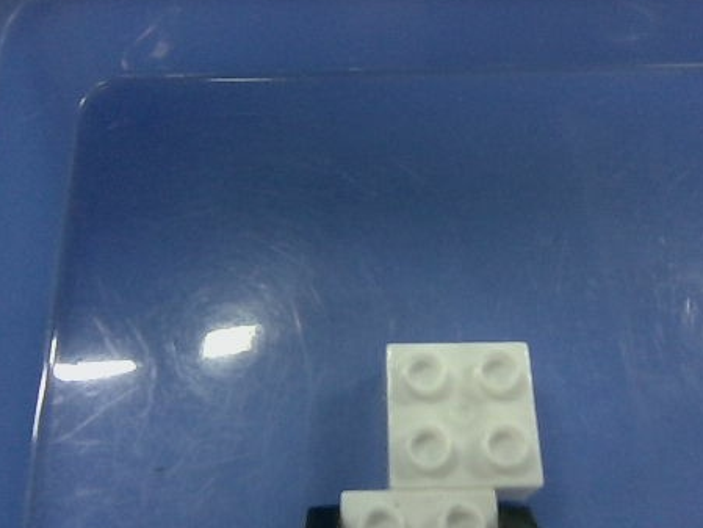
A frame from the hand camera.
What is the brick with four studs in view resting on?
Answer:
A shiny blue surface
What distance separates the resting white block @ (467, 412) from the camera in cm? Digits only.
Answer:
15.6
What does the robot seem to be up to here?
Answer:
It seems to be handling toy bricks, perhaps placing or joining one with another.
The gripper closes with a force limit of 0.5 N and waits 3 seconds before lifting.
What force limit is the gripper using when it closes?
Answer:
0.5 N
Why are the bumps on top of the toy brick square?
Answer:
They aren't square; the bumps on top of the brick are round.
